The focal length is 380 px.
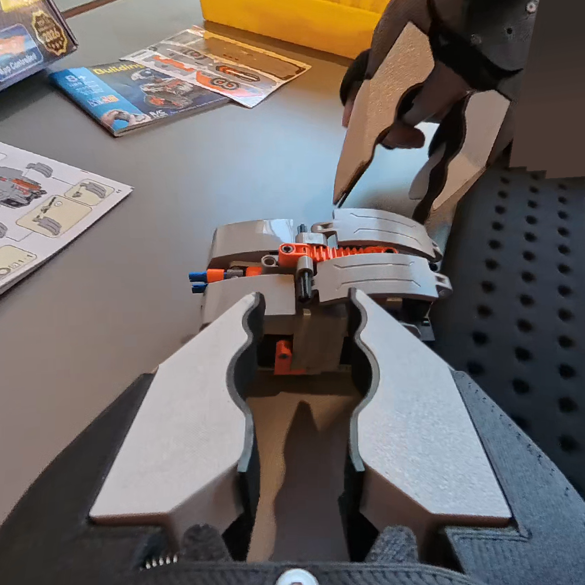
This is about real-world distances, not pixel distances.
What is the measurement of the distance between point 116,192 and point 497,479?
11.94 inches

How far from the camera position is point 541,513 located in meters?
0.058

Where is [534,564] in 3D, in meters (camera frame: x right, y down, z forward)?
(0.036, 0.041, 0.051)

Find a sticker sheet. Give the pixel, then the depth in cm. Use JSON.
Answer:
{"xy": [223, 68], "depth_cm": 44.6}

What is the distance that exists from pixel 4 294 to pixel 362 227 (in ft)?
0.681

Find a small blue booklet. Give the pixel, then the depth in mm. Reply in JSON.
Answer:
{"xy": [135, 97], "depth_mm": 385}

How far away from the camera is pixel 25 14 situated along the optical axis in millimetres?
353

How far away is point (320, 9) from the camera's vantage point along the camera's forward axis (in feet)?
1.552

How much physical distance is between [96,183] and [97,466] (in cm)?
27.8

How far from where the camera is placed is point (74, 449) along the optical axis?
0.074 metres

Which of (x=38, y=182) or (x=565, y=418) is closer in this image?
(x=565, y=418)

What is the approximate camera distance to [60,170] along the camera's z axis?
307 millimetres

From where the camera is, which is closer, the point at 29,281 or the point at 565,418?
the point at 565,418

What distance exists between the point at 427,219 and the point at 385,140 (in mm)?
100

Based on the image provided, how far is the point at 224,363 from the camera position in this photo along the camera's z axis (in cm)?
9.6

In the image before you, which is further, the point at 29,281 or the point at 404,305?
the point at 29,281

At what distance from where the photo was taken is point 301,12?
48.5 cm

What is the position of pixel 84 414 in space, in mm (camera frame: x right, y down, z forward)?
(-101, 60, 184)

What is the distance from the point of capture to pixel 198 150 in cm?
34.3
